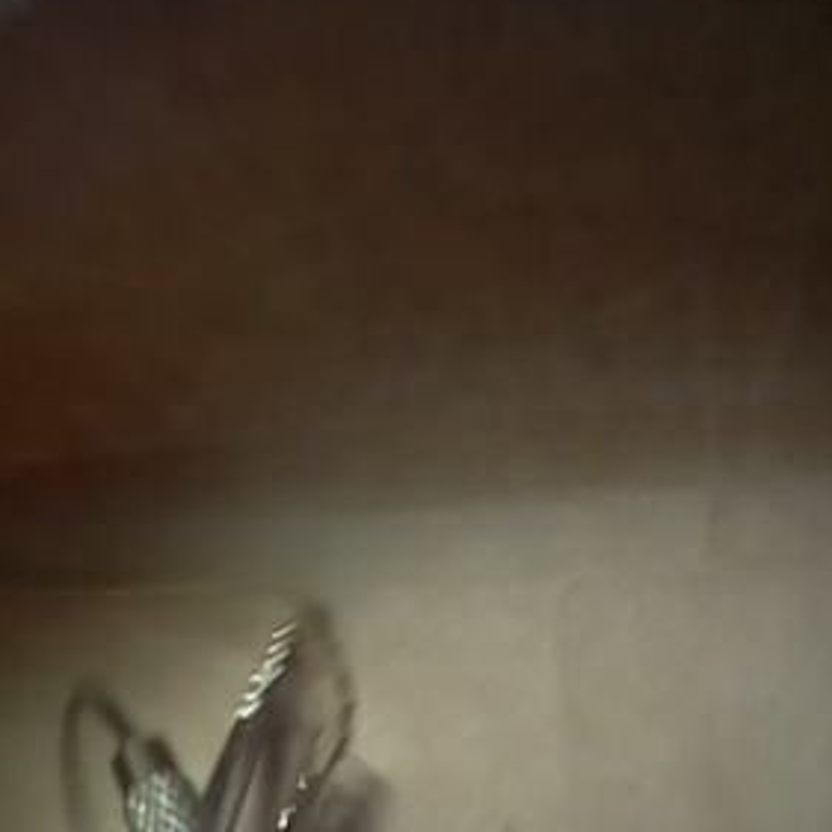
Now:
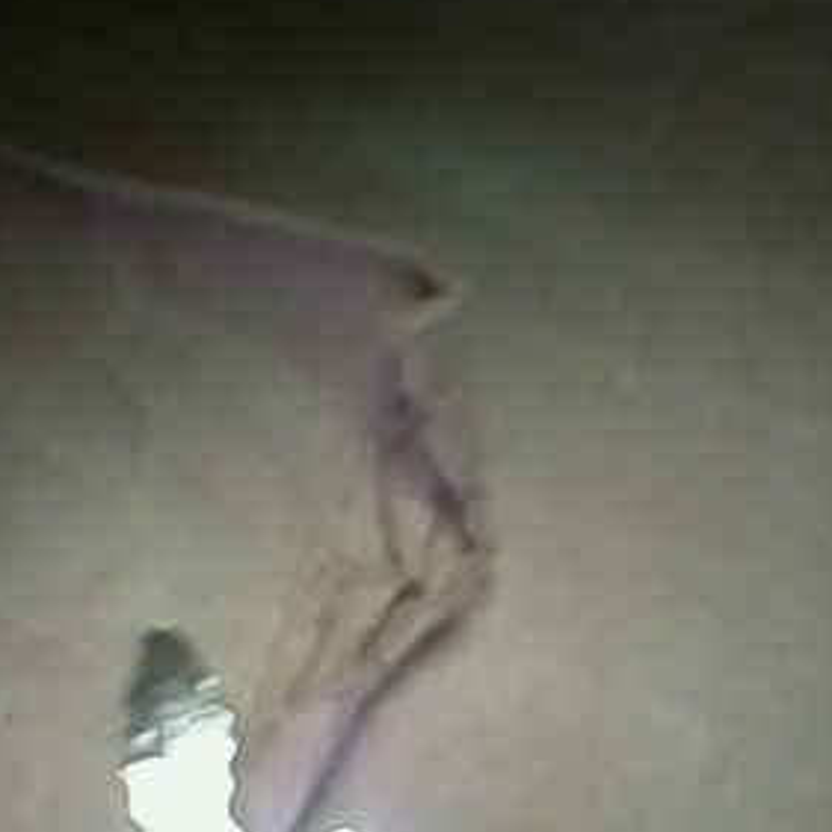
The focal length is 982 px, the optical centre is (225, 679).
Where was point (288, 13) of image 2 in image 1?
[180, 477]
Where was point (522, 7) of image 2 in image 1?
[284, 437]
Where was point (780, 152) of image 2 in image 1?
[436, 452]
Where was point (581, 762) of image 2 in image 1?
[423, 792]
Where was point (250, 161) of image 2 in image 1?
[186, 556]
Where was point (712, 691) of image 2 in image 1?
[479, 737]
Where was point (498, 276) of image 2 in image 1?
[319, 568]
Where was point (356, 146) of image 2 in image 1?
[232, 530]
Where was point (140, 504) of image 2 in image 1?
[188, 738]
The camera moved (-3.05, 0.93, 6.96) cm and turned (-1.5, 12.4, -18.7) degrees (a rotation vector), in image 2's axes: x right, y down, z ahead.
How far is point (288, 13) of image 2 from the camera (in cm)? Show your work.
Same point in image 1: (180, 477)
Lens distortion: too large to triangulate
Depth by eye ≈ 6.8 cm
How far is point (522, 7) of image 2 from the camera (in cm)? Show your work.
Same point in image 1: (284, 437)
Lens distortion: too large to triangulate
Depth by eye ≈ 6.5 cm
